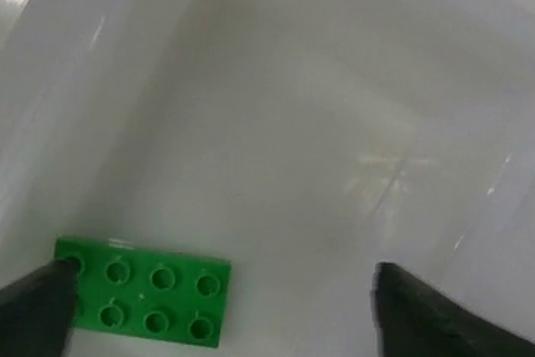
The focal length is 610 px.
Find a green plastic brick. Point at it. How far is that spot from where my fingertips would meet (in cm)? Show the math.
Where the fingertips would meet: at (221, 276), depth ≈ 14.9 cm
Green plastic brick: at (157, 296), depth ≈ 21.8 cm
Ahead = object depth − fingertip depth = 21.8 − 14.9 = 6.9 cm
Right of the fingertips ≈ -2.6 cm
Down from the fingertips ≈ 1.6 cm
Distance = √(ahead² + right² + down²) = √(6.9² + (-2.6)² + 1.6²) = 7.5 cm
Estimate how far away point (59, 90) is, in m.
0.145
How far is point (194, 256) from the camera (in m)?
0.226
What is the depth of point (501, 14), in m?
0.143
